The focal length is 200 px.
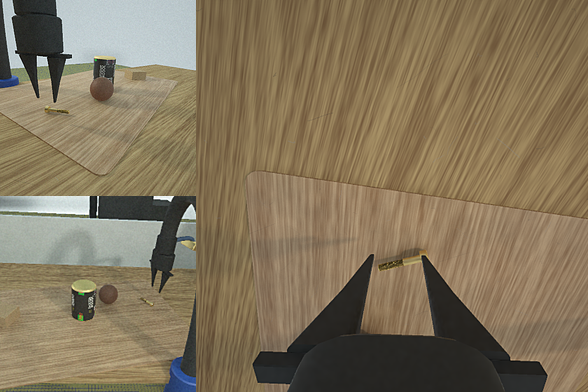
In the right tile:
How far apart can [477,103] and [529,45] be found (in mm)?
55

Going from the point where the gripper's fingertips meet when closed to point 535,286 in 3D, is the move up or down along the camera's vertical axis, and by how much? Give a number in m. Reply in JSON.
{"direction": "down", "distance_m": 0.050}

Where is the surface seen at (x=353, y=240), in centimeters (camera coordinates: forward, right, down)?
(21.6, -4.2, 4.9)

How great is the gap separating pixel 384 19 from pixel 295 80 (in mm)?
89

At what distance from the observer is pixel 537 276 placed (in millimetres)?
218

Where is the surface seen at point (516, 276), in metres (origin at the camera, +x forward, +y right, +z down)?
(0.219, 0.139, 0.089)

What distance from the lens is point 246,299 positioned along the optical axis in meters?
0.254

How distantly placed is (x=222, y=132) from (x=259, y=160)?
0.041m

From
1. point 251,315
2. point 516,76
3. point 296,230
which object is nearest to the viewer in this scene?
point 516,76

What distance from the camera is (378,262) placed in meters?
0.223

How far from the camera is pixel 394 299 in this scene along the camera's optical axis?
0.238 meters

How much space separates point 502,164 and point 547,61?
8.7 centimetres

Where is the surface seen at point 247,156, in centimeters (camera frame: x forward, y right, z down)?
(19.7, -14.4, -4.0)

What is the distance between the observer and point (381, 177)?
196 millimetres

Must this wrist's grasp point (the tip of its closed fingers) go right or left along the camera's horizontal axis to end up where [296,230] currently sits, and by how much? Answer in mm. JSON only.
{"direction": "left", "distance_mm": 109}

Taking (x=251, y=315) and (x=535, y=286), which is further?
(x=251, y=315)

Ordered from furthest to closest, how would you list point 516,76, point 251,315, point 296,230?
1. point 251,315
2. point 296,230
3. point 516,76

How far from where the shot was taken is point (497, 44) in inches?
6.23

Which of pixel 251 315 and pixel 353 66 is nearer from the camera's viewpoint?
pixel 353 66

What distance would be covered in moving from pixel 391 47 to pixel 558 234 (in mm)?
238

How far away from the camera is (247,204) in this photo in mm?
210

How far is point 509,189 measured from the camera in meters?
0.193

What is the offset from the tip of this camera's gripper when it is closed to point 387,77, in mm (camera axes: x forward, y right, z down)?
(3, -9, -153)

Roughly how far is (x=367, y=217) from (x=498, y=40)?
191 mm

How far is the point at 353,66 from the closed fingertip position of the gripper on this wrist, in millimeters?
166

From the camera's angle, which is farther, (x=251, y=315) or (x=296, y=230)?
(x=251, y=315)

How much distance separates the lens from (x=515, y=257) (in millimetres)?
212
